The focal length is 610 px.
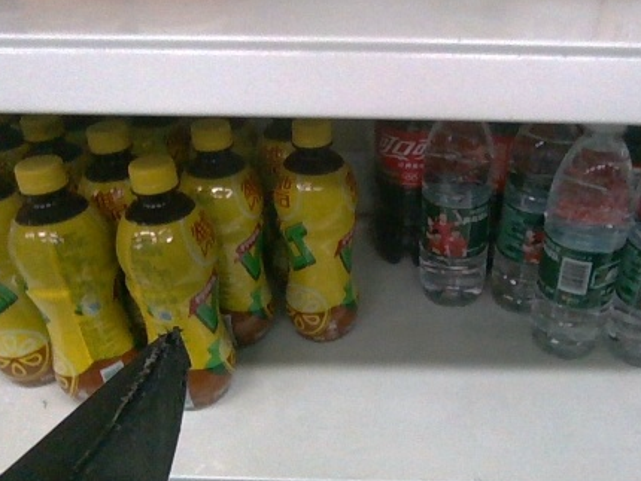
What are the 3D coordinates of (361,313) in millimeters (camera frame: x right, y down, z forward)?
(40, 70, 579)

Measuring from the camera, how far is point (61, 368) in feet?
1.55

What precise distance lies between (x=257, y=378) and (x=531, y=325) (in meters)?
0.26

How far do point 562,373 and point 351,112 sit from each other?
34.5cm

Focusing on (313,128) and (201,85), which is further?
(313,128)

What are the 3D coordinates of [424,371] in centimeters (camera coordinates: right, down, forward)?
(8.8, 11.2, 50.8)

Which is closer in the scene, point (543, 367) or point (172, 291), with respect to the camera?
point (172, 291)

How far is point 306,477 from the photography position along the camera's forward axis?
431 mm

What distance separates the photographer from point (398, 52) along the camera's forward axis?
0.25 m

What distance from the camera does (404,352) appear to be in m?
0.53

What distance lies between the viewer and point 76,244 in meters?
0.42

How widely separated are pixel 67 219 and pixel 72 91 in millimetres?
162

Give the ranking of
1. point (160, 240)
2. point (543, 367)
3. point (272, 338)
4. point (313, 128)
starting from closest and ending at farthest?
1. point (160, 240)
2. point (313, 128)
3. point (543, 367)
4. point (272, 338)

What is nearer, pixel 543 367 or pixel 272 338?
pixel 543 367

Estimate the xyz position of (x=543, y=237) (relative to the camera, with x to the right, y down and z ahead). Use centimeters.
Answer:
(19.4, -0.3, 50.8)

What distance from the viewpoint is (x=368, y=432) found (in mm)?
459

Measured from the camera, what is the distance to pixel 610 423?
0.45 m

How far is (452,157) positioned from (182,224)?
0.23 m

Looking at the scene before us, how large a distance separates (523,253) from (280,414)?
250mm

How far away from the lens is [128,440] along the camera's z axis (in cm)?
8.1

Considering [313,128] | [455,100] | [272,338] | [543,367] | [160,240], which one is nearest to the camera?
[455,100]

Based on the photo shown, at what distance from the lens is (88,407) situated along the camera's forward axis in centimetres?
8.2

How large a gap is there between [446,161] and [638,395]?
0.816 feet
